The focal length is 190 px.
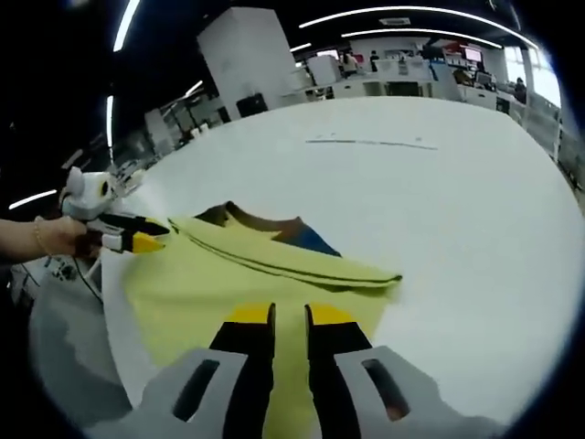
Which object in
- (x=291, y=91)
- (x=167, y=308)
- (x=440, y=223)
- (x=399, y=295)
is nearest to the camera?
(x=399, y=295)

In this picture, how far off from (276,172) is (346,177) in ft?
0.453

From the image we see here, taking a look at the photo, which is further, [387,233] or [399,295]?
[387,233]

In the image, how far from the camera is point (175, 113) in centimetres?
425.6

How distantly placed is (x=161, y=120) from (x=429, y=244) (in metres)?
6.148

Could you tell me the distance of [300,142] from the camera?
17.46 inches

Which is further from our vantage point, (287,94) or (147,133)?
(147,133)

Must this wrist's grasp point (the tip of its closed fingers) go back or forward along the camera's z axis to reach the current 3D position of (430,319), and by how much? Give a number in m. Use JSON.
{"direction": "back", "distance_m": 0.026}

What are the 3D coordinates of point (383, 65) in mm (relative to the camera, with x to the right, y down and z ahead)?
(1003, -1652, 1404)

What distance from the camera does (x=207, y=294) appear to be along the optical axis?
0.602 feet

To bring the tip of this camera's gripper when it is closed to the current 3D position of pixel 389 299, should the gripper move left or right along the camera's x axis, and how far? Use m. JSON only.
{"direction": "right", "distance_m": 0.066}

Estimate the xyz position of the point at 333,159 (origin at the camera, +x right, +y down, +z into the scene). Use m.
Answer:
(0.076, -0.105, 0.325)

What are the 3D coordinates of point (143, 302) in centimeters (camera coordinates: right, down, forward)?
(-20.6, 11.7, 19.5)

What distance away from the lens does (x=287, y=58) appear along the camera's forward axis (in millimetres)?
2462

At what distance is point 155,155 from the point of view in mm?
4304

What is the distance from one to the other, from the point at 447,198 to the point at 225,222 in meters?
0.296

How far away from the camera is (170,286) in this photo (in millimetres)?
205

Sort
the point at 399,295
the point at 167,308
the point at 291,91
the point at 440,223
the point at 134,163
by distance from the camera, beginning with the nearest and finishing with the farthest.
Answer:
the point at 399,295 → the point at 440,223 → the point at 167,308 → the point at 291,91 → the point at 134,163

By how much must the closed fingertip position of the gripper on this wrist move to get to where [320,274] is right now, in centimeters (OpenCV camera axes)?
(1.4, -0.9, 3.0)

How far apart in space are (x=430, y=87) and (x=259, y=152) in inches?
83.33

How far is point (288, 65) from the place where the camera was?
8.282 ft

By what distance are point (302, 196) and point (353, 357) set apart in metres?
0.228

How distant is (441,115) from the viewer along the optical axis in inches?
14.79

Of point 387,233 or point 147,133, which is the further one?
point 147,133

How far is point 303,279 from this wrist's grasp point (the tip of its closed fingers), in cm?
3.3

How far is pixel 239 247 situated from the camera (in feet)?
0.703

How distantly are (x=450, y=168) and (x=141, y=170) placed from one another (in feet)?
5.092
